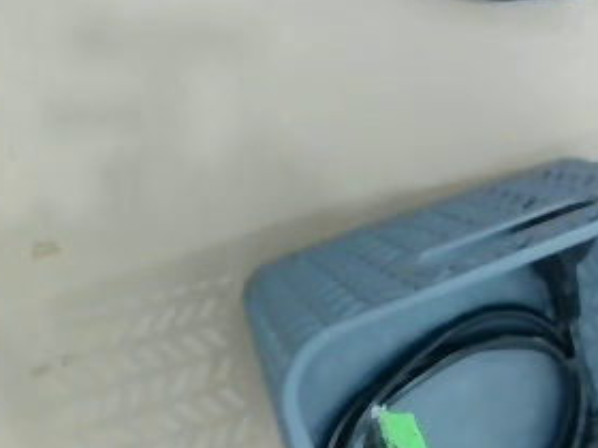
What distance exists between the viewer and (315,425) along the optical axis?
0.384 meters

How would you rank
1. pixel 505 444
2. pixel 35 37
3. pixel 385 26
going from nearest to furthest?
pixel 35 37 < pixel 385 26 < pixel 505 444

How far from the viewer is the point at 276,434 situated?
1.255 feet

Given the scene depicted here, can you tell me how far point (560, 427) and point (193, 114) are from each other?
0.269 m

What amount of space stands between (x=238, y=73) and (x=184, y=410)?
0.163 m

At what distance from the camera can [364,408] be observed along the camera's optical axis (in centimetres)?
38.4

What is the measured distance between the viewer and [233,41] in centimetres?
34.3

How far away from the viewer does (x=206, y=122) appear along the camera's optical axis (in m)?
0.346

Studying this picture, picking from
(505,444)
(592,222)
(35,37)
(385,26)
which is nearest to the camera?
(592,222)

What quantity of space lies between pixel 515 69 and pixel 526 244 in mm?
147

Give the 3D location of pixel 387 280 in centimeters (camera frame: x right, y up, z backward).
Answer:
(3.2, -2.0, -28.0)

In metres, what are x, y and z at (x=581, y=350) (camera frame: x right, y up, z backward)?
(0.155, -0.069, -0.402)

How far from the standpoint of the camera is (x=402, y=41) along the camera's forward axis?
0.363 m

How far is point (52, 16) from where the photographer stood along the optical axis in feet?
1.051

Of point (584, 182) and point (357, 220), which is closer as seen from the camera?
point (584, 182)

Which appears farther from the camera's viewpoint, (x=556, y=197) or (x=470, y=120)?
(x=470, y=120)

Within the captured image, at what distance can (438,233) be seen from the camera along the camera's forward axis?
326 millimetres

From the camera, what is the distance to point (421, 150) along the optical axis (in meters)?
0.376

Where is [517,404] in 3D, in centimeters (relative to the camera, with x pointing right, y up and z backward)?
(12.3, -9.9, -41.3)

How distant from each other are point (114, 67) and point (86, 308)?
111mm

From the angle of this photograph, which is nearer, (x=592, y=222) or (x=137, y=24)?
(x=592, y=222)

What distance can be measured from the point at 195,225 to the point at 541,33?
0.661 feet

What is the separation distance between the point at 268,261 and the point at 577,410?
0.196 meters
